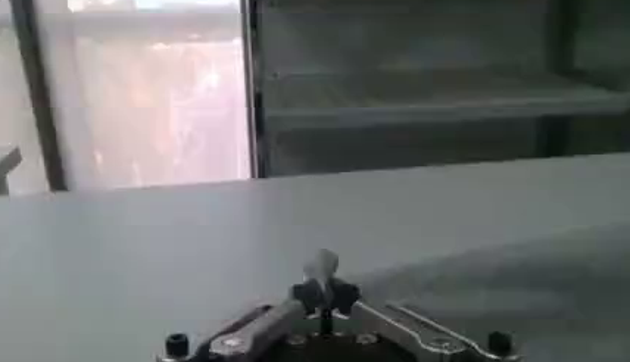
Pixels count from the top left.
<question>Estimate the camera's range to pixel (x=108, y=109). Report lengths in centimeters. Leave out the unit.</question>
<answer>165.8</answer>
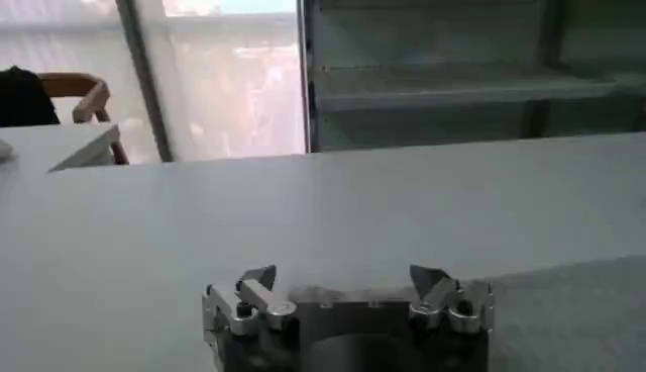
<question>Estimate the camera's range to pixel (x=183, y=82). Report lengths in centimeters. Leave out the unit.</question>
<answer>152.5</answer>
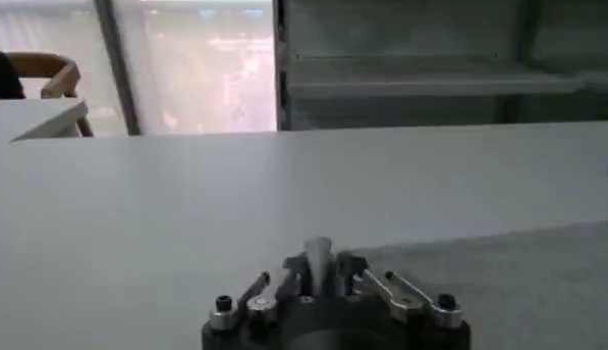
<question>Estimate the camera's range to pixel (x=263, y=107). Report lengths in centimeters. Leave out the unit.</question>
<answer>162.9</answer>
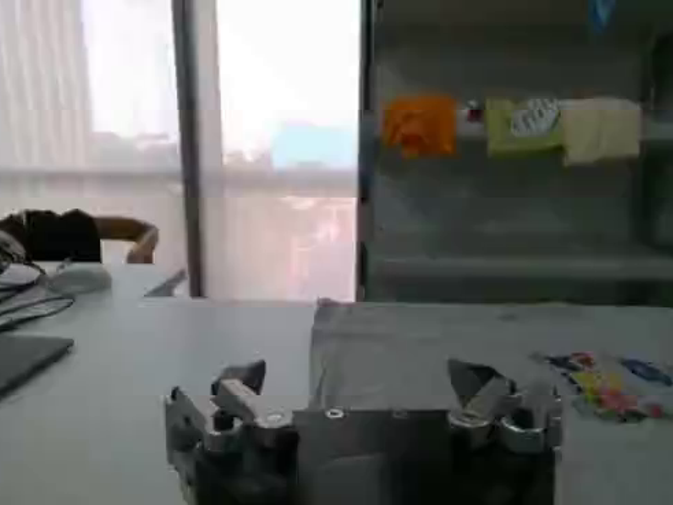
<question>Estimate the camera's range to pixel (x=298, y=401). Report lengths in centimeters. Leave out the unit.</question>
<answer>42.7</answer>
